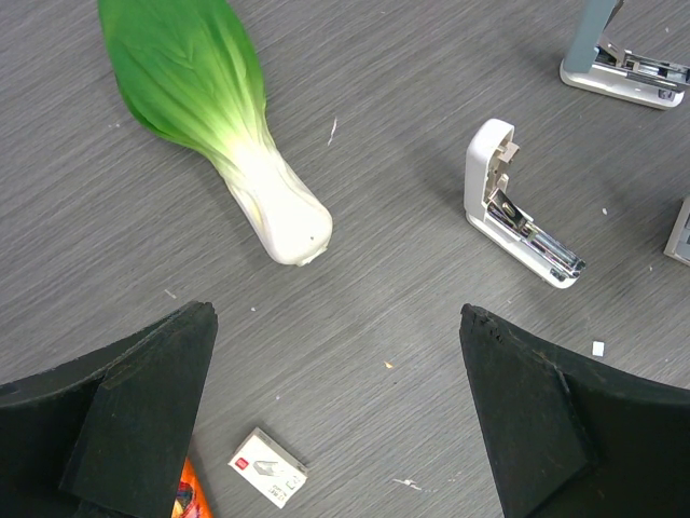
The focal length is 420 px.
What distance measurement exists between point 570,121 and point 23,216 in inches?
18.11

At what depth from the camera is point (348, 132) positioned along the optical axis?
1.152 ft

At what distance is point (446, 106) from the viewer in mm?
356

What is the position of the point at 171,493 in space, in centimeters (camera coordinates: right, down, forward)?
(-4.7, 6.2, 11.2)

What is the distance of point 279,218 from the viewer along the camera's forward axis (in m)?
0.291

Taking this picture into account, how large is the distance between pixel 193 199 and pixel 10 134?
0.514ft

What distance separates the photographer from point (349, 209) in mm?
347

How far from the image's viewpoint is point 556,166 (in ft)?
1.173

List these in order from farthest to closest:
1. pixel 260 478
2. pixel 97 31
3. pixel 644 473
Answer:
pixel 97 31
pixel 260 478
pixel 644 473

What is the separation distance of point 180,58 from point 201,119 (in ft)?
0.137

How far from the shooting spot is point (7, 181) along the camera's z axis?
0.336 meters

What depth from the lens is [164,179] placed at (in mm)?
342

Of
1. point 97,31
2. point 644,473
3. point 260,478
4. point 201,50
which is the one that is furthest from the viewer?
point 97,31

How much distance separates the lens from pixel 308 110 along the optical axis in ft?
1.150

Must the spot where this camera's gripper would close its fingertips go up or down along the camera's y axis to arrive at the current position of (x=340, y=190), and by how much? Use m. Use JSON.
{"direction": "up", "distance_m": 0.076}

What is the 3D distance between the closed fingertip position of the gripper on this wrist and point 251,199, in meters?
0.173

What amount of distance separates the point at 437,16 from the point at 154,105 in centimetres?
24.4

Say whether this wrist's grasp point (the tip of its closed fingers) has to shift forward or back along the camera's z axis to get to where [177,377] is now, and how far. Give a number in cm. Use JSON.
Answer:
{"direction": "back", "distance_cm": 3.4}

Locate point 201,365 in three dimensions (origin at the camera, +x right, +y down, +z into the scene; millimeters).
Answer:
(-46, 33, 135)

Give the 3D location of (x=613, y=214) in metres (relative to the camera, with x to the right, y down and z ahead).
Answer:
(0.228, -0.040, 0.357)

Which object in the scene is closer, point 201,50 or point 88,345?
point 201,50

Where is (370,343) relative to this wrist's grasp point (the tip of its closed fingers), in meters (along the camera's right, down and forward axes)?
(0.023, 0.048, 0.193)

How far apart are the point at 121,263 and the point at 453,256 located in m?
0.268

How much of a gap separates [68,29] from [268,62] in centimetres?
16.6

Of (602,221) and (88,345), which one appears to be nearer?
(88,345)

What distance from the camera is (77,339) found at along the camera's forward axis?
331 mm

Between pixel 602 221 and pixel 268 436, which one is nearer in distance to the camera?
pixel 268 436
